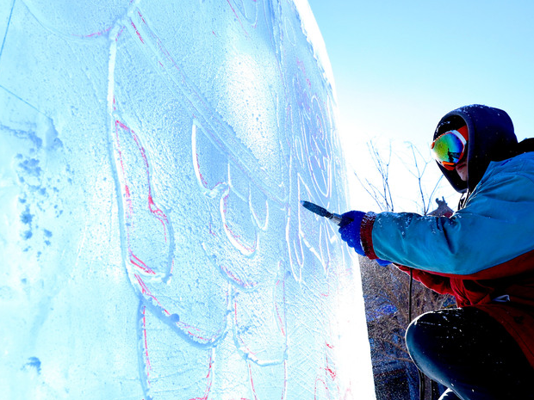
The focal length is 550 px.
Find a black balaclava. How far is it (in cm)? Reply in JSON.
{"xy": [480, 140], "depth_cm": 160.5}
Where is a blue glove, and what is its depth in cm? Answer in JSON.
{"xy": [355, 234], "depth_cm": 156.3}
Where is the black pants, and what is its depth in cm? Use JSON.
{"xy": [487, 386], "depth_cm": 137.3}
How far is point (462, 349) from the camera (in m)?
1.42
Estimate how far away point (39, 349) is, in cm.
83.0
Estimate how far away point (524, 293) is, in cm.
138.2
